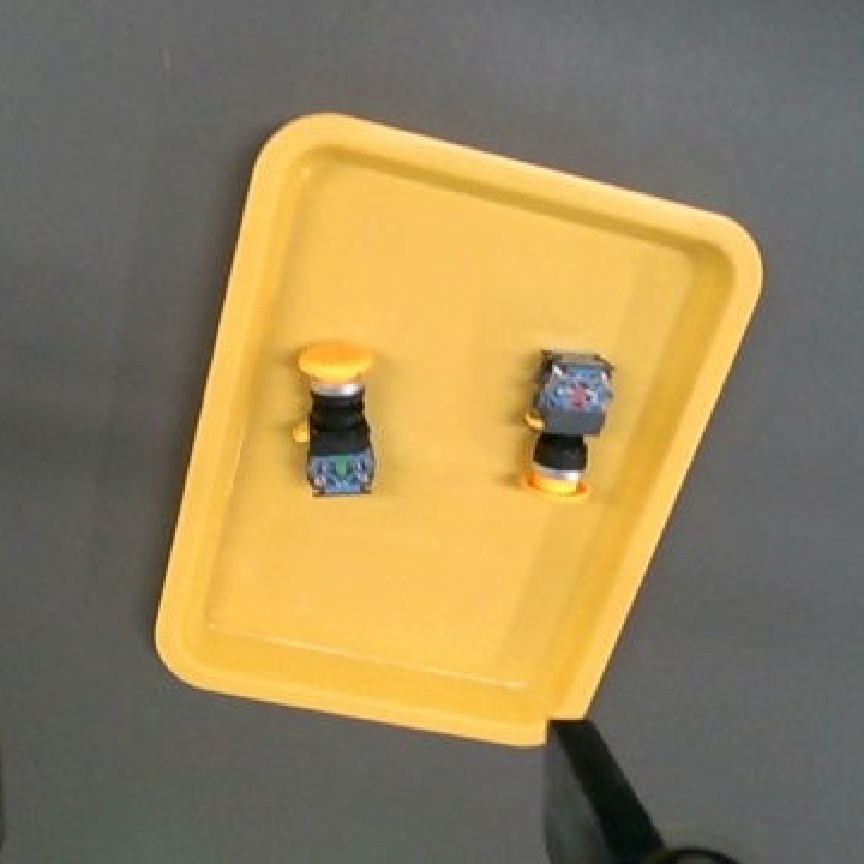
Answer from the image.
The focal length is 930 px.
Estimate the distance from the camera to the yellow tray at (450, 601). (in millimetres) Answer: I'd estimate 564 mm.
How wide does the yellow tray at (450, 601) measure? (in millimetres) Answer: It measures about 263 mm.
